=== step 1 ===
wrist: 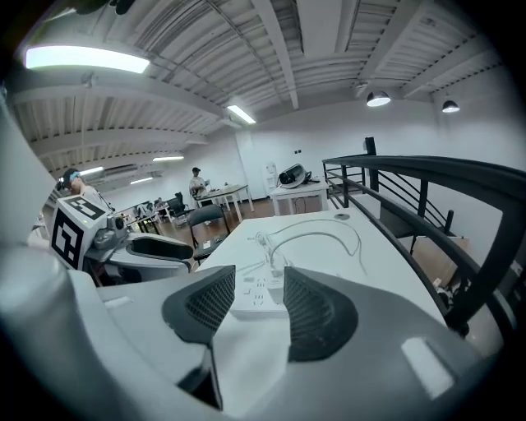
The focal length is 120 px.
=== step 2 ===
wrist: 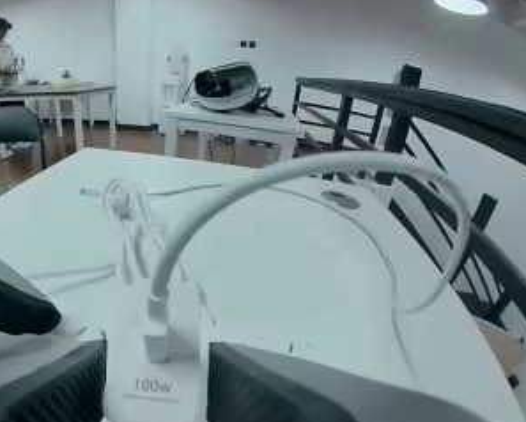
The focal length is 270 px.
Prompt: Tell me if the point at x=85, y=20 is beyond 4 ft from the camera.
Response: Yes

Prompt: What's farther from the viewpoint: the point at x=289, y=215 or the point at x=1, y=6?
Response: The point at x=1, y=6

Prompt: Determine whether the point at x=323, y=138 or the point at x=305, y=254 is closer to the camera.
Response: The point at x=305, y=254

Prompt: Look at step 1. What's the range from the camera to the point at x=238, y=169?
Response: 13.7 ft

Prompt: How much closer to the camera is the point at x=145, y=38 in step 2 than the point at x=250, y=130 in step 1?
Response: 2.1 ft

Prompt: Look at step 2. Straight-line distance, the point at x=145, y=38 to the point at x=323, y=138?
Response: 8.8 ft

